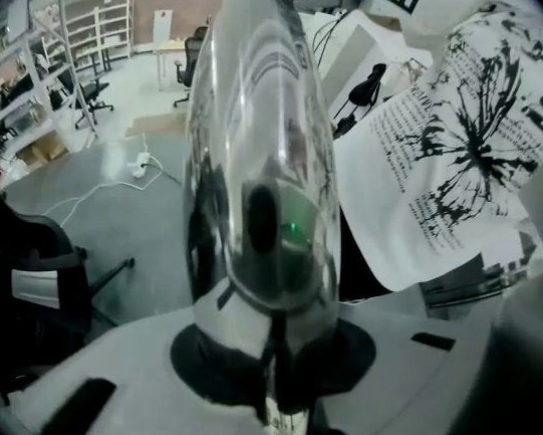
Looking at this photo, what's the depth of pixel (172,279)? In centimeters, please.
about 75.0 cm
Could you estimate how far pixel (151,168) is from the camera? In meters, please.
about 0.966 m
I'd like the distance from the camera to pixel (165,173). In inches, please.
about 39.5 in
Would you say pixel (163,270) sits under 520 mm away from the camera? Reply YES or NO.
NO
